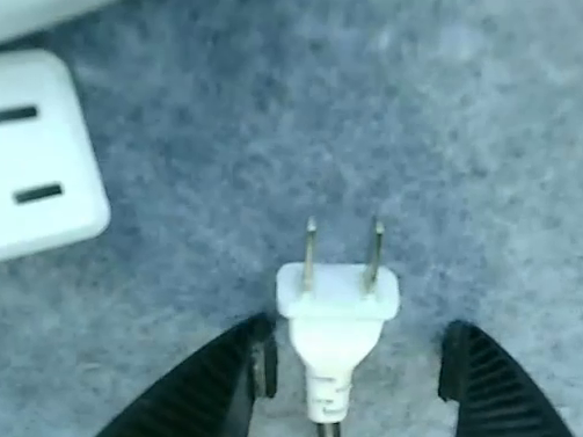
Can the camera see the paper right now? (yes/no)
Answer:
No.
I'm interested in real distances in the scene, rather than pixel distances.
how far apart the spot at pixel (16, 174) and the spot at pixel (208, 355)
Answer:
0.050 m.
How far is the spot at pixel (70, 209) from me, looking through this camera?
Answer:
0.084 m.
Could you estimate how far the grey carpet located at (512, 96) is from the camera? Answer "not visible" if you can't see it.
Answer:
0.093 m.
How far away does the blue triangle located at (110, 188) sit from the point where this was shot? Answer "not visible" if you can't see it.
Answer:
not visible
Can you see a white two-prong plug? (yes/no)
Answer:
Yes.
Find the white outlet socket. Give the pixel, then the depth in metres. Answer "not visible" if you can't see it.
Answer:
(8, 160), 0.079 m
